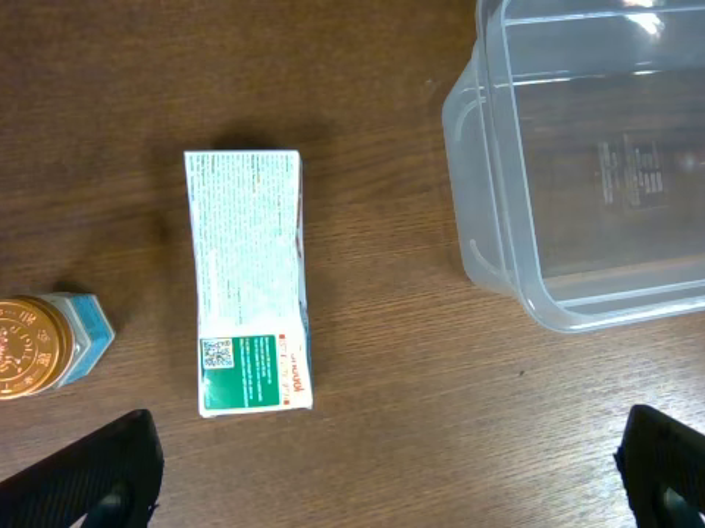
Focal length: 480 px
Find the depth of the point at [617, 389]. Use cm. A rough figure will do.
About 26 cm from the camera.
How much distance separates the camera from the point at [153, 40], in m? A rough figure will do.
I'd say 0.25 m.
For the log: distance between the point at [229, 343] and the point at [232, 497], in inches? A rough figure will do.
Best guess: 3 in.
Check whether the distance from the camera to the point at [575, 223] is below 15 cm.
No
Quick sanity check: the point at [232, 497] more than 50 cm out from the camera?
No
